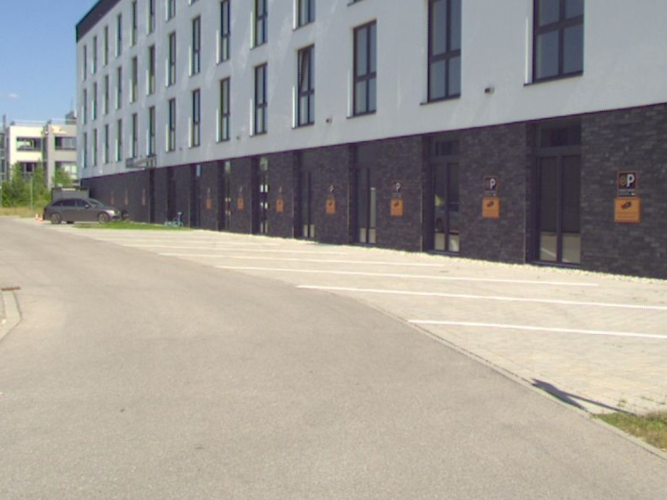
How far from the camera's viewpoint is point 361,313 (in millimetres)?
10615

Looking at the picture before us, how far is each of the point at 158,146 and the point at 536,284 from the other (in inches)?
1324

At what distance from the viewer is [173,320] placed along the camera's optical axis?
10018mm

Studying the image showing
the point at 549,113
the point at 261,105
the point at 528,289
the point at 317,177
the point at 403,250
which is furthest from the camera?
the point at 261,105

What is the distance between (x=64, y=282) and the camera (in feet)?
50.5

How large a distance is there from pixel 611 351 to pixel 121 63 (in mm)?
48321

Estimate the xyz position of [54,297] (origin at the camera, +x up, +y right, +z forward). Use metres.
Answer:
(-0.66, -4.02, 12.71)

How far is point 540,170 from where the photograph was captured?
18.3 m

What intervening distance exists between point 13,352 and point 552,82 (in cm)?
1236

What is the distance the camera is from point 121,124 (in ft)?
172

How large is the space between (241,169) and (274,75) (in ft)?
15.1

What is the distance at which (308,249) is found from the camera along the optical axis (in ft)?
78.8

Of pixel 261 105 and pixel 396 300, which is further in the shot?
pixel 261 105

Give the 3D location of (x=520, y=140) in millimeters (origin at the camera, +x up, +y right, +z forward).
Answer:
(2182, 3826, 18172)

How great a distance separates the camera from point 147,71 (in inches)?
1868

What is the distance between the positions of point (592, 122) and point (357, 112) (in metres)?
9.76

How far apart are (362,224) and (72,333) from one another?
1626cm

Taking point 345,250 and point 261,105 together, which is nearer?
point 345,250

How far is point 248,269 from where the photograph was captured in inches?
684

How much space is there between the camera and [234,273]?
1644 centimetres

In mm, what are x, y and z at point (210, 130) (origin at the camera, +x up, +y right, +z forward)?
(4858, -5233, 37051)

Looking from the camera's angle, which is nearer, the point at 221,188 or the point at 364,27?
the point at 364,27

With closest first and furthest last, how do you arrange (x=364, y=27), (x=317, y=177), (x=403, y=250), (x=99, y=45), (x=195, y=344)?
(x=195, y=344) → (x=403, y=250) → (x=364, y=27) → (x=317, y=177) → (x=99, y=45)
